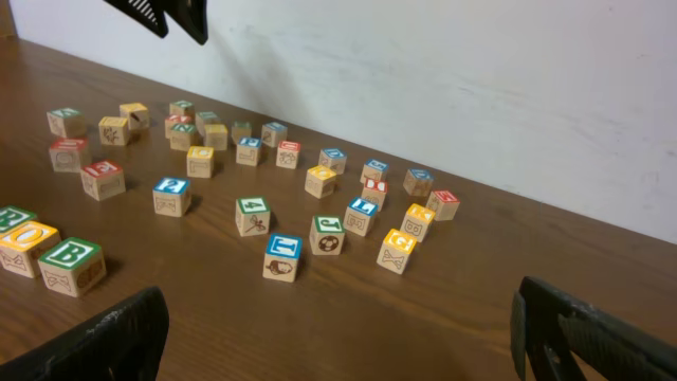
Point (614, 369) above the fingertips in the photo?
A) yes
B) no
B) no
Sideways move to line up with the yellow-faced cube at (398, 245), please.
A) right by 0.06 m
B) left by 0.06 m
A) right by 0.06 m
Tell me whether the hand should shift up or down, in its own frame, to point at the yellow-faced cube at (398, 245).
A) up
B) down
B) down
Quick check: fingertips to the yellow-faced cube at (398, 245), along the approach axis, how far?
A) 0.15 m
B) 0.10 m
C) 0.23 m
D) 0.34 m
C) 0.23 m
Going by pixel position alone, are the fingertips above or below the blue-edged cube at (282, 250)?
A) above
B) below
B) below
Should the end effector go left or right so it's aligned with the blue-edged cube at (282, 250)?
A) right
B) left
B) left
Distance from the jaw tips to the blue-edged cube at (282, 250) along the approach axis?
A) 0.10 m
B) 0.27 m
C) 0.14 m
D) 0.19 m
D) 0.19 m
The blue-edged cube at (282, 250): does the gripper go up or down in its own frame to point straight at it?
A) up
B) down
B) down
